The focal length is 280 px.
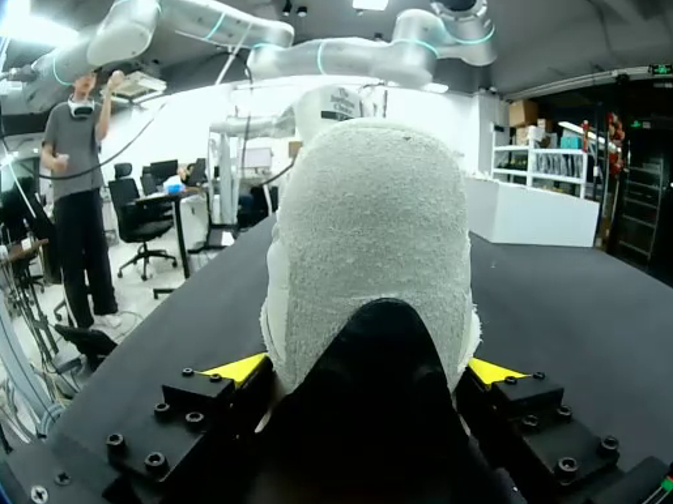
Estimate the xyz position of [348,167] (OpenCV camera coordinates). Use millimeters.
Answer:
(3, -21, 68)

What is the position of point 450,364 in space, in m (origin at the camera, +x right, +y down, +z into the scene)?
(0.035, 0.036, 0.077)

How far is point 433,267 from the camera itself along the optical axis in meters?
0.072

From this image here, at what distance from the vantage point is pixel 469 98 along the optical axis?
13.738ft

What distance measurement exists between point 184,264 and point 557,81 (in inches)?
204.09

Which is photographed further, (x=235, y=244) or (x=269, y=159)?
(x=269, y=159)

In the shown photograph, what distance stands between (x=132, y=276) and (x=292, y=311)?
9.689ft

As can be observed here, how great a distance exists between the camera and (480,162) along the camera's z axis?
4.379 m

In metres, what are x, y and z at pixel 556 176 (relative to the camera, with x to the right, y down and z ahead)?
(2.770, -1.014, 2.629)

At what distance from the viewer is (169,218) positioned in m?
2.595

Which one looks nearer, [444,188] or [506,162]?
[444,188]

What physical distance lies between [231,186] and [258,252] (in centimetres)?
188.7

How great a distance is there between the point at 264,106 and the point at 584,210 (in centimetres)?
478.5

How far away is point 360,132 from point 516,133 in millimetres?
5131

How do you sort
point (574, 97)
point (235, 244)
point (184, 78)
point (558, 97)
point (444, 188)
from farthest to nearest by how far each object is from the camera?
1. point (184, 78)
2. point (558, 97)
3. point (574, 97)
4. point (235, 244)
5. point (444, 188)

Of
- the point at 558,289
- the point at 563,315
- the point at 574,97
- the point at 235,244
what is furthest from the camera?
the point at 574,97

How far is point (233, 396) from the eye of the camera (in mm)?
74

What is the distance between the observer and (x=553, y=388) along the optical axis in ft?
0.188

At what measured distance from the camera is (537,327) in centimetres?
16.8

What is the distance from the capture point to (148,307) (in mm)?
1674

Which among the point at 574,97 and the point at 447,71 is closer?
the point at 574,97

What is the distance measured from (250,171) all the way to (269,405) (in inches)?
186.86

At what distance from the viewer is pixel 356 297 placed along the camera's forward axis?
0.073m
